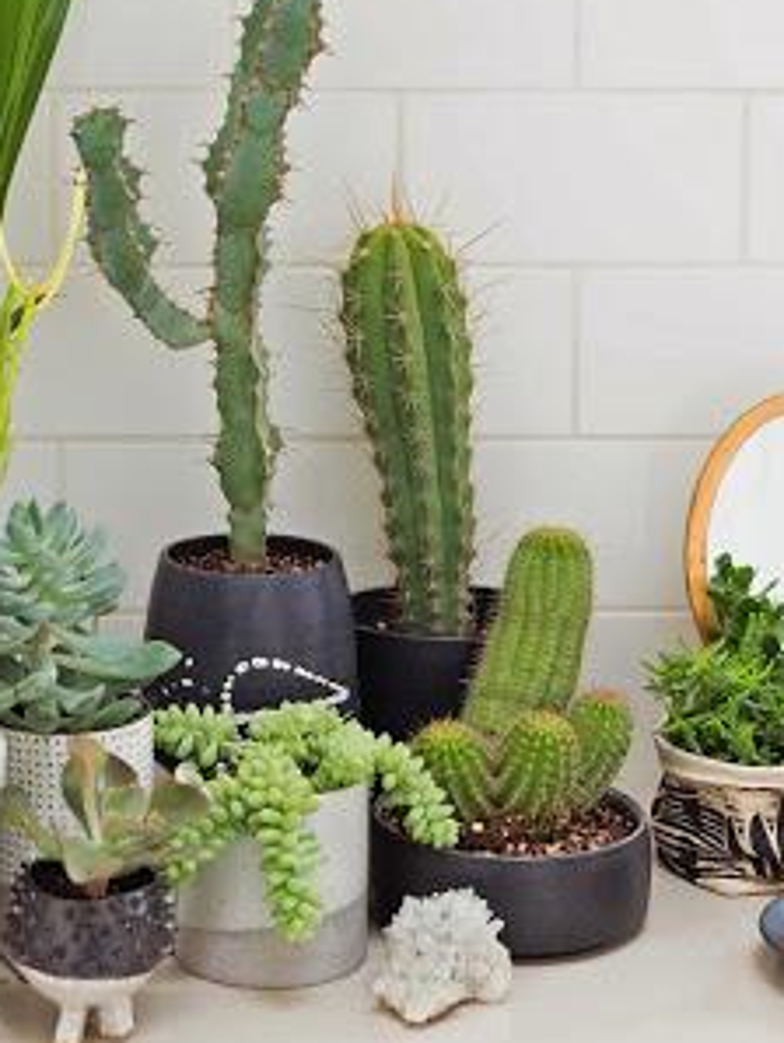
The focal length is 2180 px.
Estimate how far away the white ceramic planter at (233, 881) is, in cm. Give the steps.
Opposite edges: (317, 798), (317, 987)
True size ≈ 10.5 cm
Apparent size = 987 - 798 = 189 px
Distance = focal length · true size / apparent size = 2180 · 10.5 / 189 = 121.1 cm
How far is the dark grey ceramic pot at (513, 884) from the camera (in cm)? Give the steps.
Opposite edges: (368, 887), (652, 870)
True size ≈ 16.1 cm
Apparent size = √((652 - 368)² + (887 - 870)²) = 285 px
Distance = focal length · true size / apparent size = 2180 · 16.1 / 285 = 123.2 cm
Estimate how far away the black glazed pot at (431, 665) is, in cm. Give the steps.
Opposite edges: (393, 587), (393, 739)
True size ≈ 9.8 cm
Apparent size = 739 - 587 = 152 px
Distance = focal length · true size / apparent size = 2180 · 9.8 / 152 = 140.6 cm
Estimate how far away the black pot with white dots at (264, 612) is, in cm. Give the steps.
Opposite edges: (145, 623), (354, 623)
True size ≈ 12.4 cm
Apparent size = 354 - 145 = 209 px
Distance = focal length · true size / apparent size = 2180 · 12.4 / 209 = 129.3 cm
